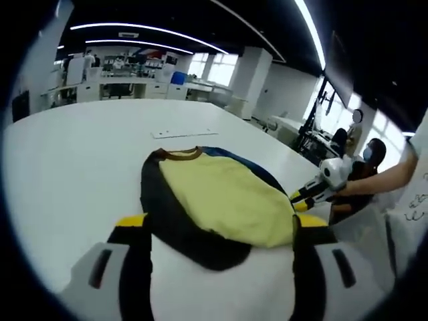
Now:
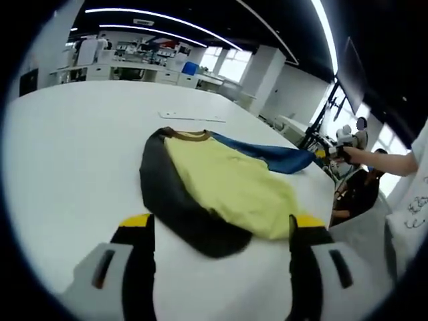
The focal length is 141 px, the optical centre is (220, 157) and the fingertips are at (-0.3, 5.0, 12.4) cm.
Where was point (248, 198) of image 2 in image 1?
[244, 212]
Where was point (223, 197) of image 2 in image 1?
[220, 215]
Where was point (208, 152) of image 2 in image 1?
[202, 170]
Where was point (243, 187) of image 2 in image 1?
[239, 201]
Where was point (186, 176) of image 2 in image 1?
[183, 198]
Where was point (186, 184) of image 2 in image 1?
[184, 206]
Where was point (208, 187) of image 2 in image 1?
[206, 207]
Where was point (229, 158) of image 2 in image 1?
[222, 173]
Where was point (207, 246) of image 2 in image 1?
[209, 261]
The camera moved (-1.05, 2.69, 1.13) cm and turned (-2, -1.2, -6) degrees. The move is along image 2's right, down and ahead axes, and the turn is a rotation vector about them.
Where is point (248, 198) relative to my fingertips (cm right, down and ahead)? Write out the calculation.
Match in image 1: (244, 212)
Lens distortion: too large to triangulate
Depth: about 24.2 cm
Right of the camera: about 5.0 cm
Down from the camera: about 7.5 cm
From the fingertips = (right, down, depth) - fingertips = (5.0, 7.5, 24.2) - (-0.3, 5.0, 12.4) = (5.3, 2.5, 11.8) cm
If I closed now, would that point be between the fingertips? no
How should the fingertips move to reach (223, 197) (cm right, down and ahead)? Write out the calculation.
Match in image 1: (220, 215)
Lens distortion: too large to triangulate
Depth: about 21.2 cm
Right of the camera: about 0.4 cm
Down from the camera: about 6.2 cm
From the fingertips = (right, down, depth) - fingertips = (0.4, 6.2, 21.2) - (-0.3, 5.0, 12.4) = (0.7, 1.2, 8.8) cm
If I closed now, would that point be between the fingertips? no
